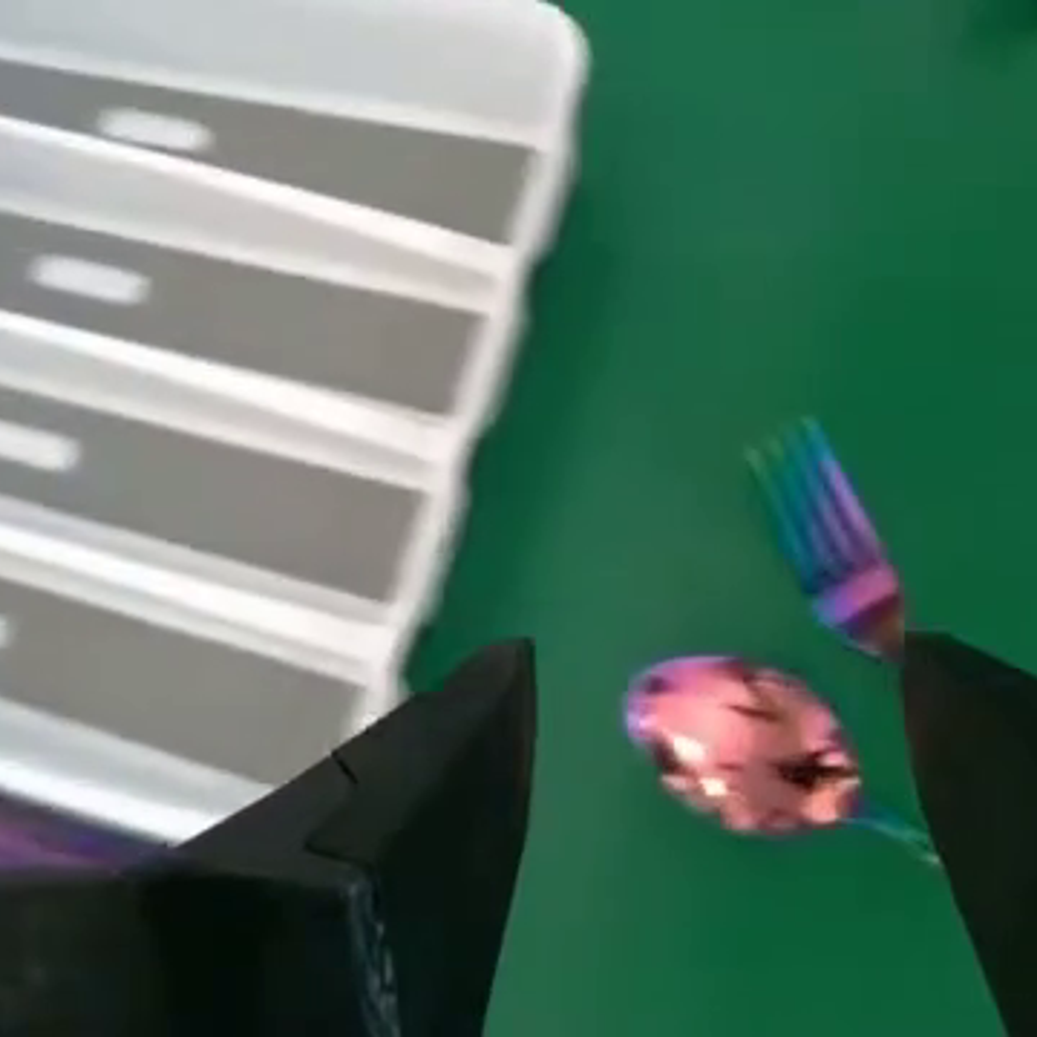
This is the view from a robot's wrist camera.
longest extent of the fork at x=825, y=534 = 7 cm
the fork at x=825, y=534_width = 3 cm
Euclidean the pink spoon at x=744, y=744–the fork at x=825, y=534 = 7 cm
